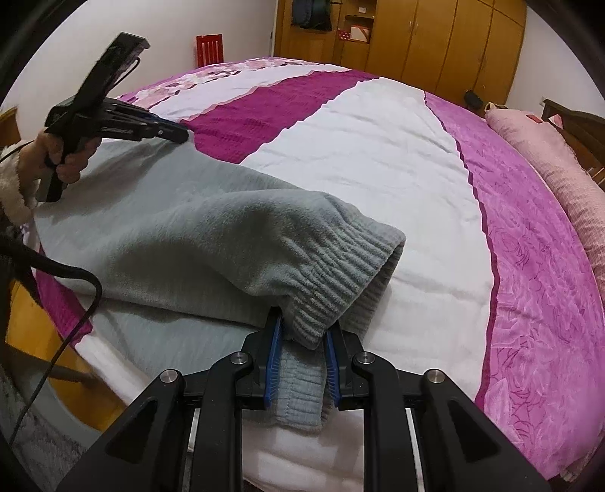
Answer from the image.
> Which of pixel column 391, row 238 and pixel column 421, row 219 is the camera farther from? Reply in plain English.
Of pixel column 391, row 238 and pixel column 421, row 219, the camera is farther from pixel column 421, row 219.
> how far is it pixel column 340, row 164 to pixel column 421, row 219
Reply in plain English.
Pixel column 421, row 219 lies at a distance from pixel column 340, row 164 of about 105 millimetres.
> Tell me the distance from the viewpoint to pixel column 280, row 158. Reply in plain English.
The z-distance from the camera to pixel column 280, row 158 is 238 millimetres.
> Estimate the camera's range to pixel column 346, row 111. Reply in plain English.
The range from the camera to pixel column 346, row 111 is 377 millimetres.
